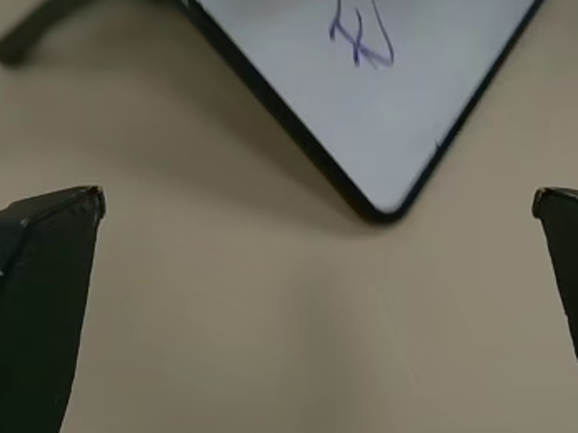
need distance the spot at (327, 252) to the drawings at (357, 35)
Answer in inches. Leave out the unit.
2.9
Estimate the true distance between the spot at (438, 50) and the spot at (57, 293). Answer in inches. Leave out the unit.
7.4
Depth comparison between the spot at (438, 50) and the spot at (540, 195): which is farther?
spot at (438, 50)
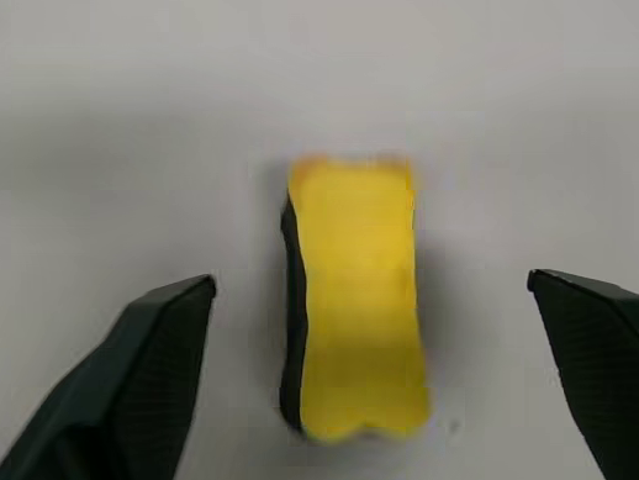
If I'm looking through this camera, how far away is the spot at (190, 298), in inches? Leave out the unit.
3.4
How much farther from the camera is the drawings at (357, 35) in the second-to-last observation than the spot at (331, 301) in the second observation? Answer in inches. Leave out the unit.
3.4
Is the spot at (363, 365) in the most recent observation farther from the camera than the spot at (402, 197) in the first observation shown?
No.
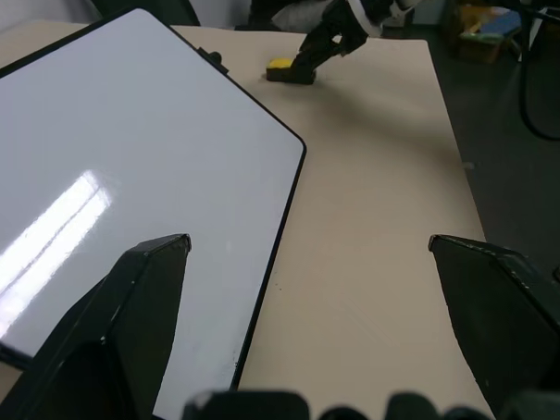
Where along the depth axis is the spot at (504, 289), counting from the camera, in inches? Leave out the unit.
2.8
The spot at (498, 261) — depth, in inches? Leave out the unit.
2.9
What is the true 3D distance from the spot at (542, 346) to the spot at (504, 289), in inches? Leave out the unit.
0.5
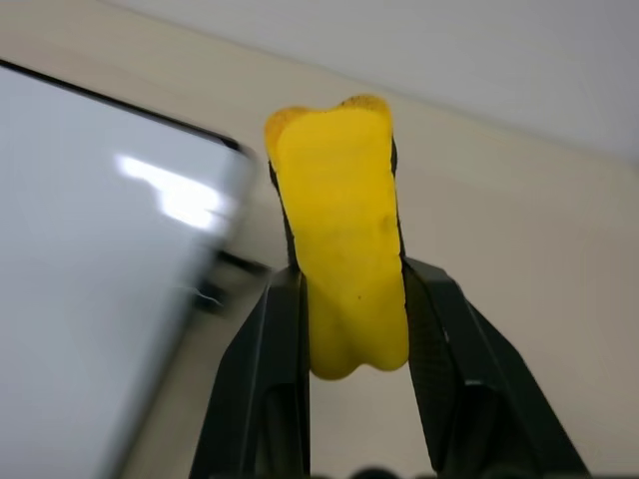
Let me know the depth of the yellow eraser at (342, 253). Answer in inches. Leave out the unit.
3.5
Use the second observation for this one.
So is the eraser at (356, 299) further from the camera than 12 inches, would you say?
No.
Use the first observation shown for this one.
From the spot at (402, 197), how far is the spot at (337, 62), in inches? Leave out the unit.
1.9
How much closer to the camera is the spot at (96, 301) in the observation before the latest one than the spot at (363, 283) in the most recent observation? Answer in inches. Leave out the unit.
1.1
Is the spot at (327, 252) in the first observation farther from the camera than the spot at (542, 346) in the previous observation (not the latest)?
Yes.
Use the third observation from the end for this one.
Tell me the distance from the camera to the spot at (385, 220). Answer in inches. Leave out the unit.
5.4
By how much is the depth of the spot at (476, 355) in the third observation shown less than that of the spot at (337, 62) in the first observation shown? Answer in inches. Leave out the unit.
5.1
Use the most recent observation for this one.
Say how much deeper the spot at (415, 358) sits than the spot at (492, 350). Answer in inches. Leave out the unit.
0.8
